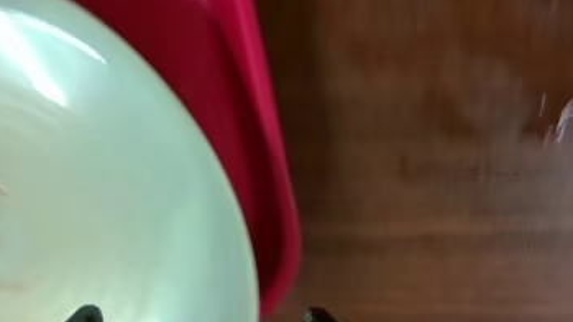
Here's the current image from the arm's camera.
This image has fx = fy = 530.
From this vantage point, how far off is the surface at (x=100, y=196)? -> 16.3 cm from the camera.
Camera-to-surface at (x=4, y=314) range? -> Close to 18.7 cm.
From the camera's point of view, how much farther is the surface at (x=388, y=217) than the surface at (x=256, y=59)? -> 2.6 cm.
How far is the surface at (x=370, y=173) from me, looking through this camera? -> Maybe 15.9 cm.
The surface at (x=248, y=94) is how far from the camera? -> 14.7 cm or so.
